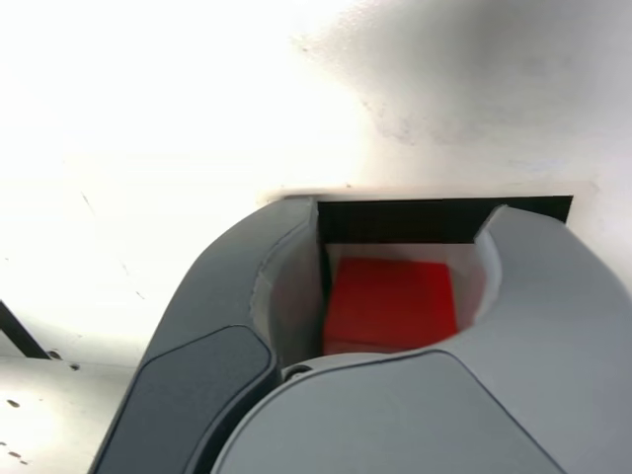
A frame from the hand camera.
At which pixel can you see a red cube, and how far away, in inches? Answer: (390, 301), 5.0 inches
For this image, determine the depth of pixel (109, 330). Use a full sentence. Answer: Seen from the camera, pixel (109, 330) lies at a depth of 8.2 inches.
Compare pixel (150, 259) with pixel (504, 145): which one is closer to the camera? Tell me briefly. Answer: Depth-wise, of pixel (150, 259) and pixel (504, 145), the nearer is pixel (504, 145).
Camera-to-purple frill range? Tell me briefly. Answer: I can't spot any purple frill.
